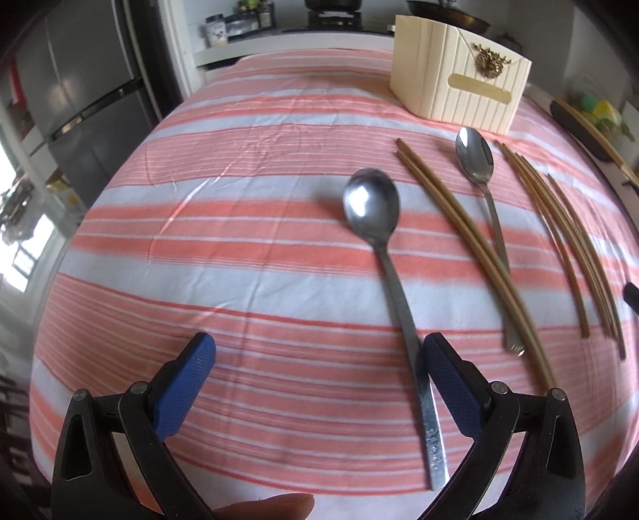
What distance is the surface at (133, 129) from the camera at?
Depth: 22.9 in.
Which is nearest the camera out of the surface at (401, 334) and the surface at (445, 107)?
I'd say the surface at (401, 334).
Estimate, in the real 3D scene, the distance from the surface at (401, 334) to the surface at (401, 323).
Roughly 0.2 in.
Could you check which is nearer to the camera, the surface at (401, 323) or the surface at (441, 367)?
Going with the surface at (441, 367).
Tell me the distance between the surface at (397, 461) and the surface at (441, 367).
I'd say 1.8 in.
